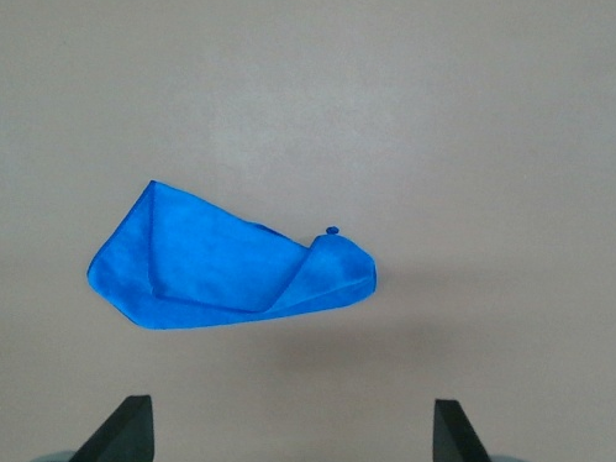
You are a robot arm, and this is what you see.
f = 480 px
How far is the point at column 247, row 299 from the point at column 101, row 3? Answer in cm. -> 37.4 cm
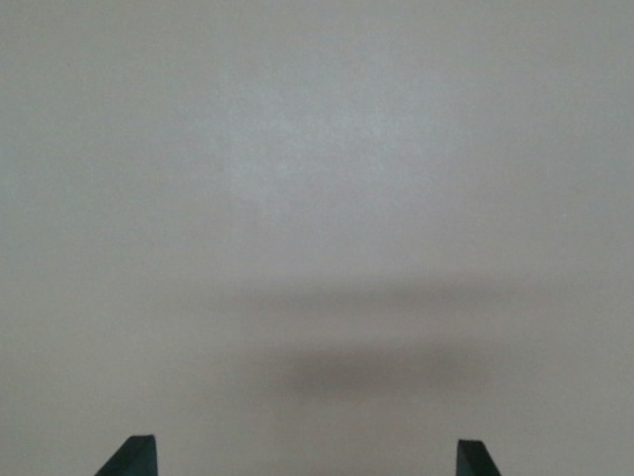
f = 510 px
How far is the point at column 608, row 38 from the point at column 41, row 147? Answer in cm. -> 60.7 cm
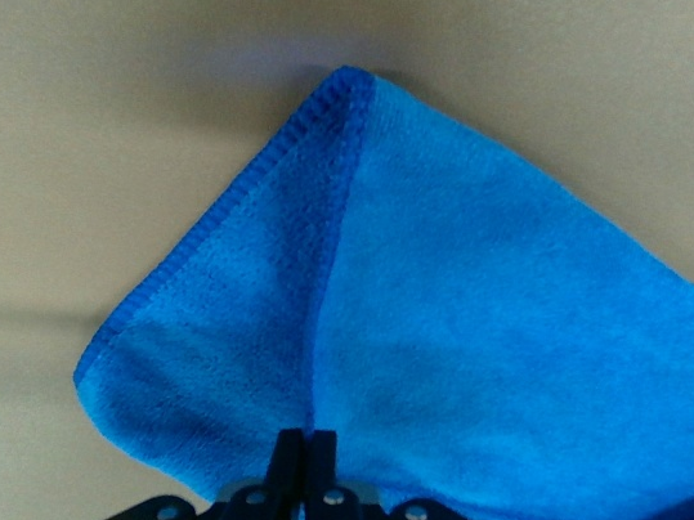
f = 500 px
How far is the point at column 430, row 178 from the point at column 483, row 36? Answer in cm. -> 3.4 cm
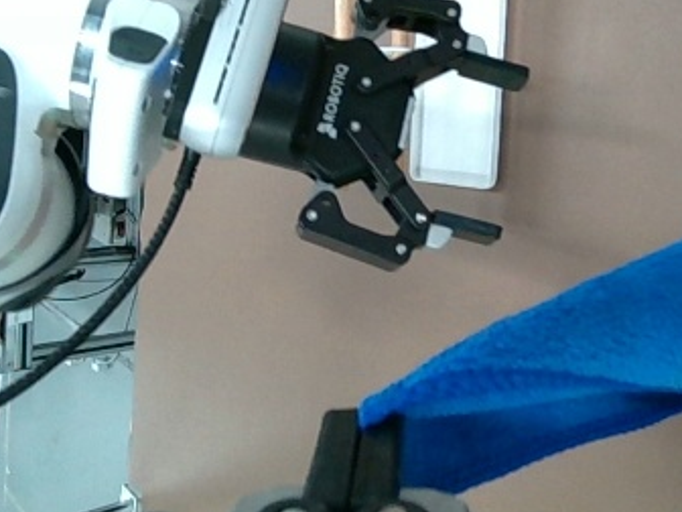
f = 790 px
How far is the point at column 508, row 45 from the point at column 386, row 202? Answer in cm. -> 33.0 cm
